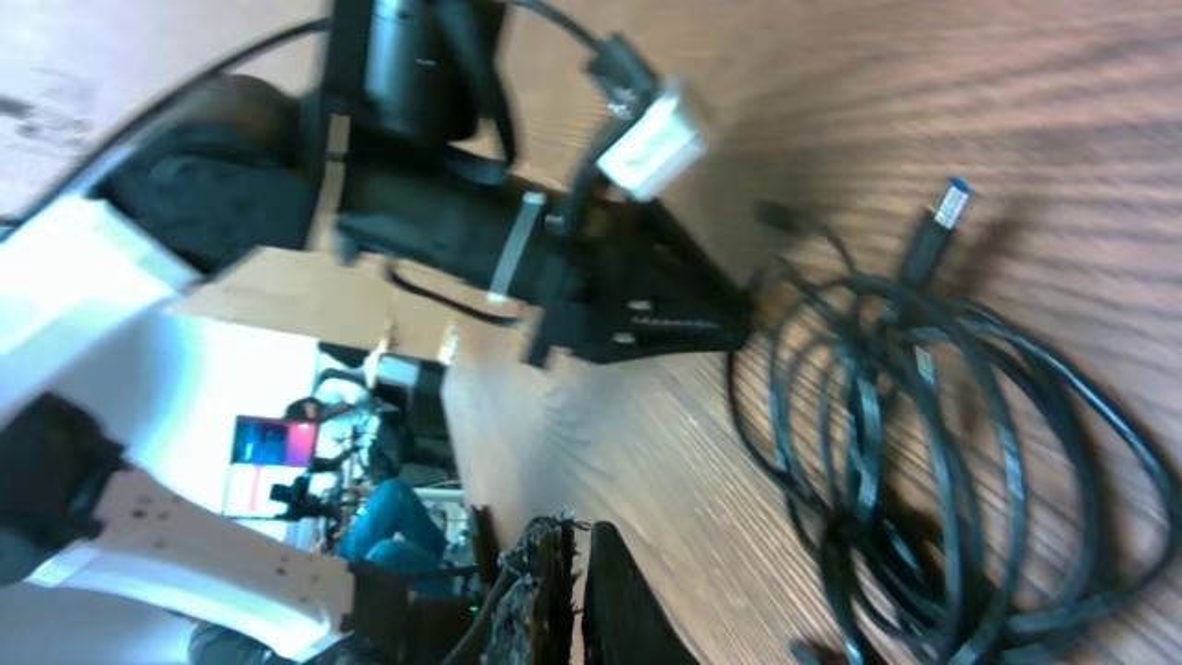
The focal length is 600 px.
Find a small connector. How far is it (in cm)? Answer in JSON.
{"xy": [937, 222], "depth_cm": 20.6}
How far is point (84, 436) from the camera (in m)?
0.361
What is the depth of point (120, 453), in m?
0.378
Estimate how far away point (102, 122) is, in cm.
75.6
